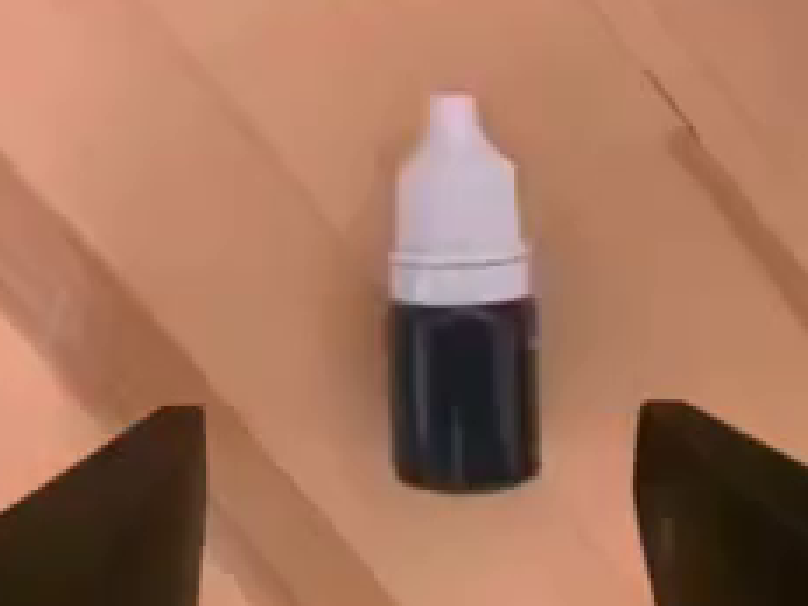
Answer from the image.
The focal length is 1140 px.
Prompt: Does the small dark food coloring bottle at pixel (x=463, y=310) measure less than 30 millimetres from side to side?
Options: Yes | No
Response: Yes

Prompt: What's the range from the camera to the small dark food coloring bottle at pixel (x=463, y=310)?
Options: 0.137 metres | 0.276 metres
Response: 0.137 metres

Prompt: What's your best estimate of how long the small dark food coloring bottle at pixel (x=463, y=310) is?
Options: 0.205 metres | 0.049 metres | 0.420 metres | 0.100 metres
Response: 0.049 metres

